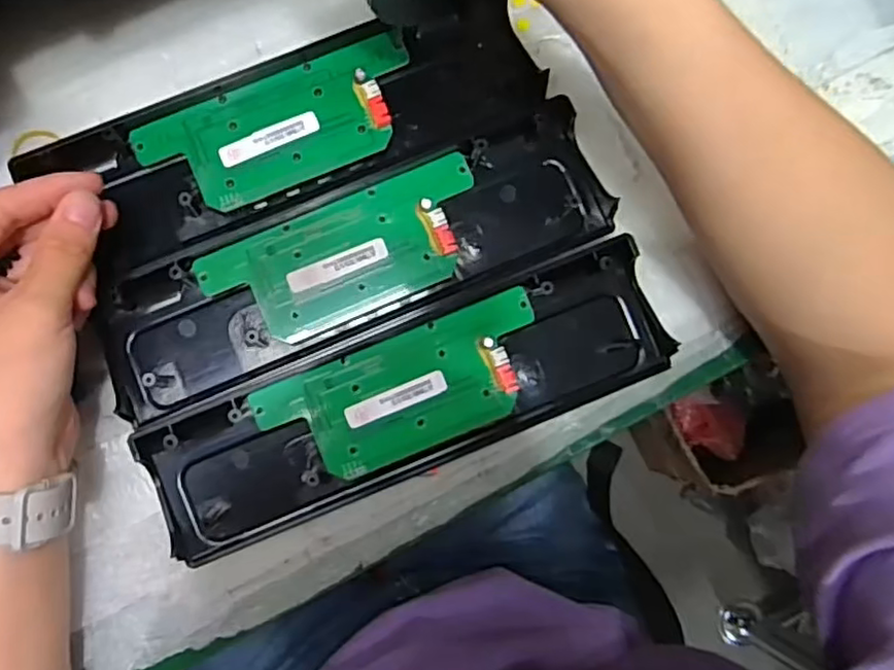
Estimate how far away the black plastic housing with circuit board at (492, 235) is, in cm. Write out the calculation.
Edge pixels: (100, 313), (575, 120)
Real size ≈ 24.4 cm
Apparent size = √((575 − 100)² + (313 − 120)²) = 513 px
Focal length ≈ 660 px
Depth = focal length × real size / apparent size = 660 × 24.4 / 513 = 31.4 cm
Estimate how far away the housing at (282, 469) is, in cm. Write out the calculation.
Edge pixels: (161, 500), (647, 297)
Real size ≈ 24.3 cm
Apparent size = √((647 − 161)² + (500 − 297)²) = 527 px
Depth = focal length × real size / apparent size = 660 × 24.3 / 527 = 30.4 cm
